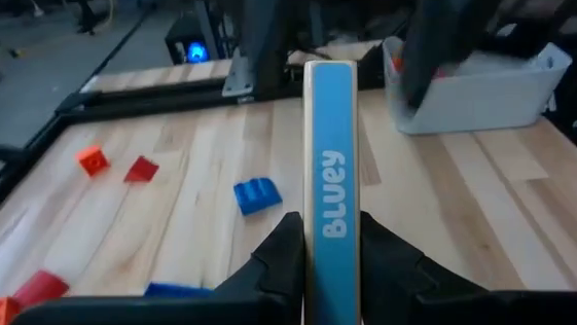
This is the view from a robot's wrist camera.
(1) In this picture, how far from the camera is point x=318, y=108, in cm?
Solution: 8.7 cm
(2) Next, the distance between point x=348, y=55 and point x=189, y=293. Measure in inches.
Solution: 20.0 in
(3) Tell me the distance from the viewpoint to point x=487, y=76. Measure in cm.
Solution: 37.4 cm
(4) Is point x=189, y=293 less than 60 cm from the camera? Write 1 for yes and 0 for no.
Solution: 1
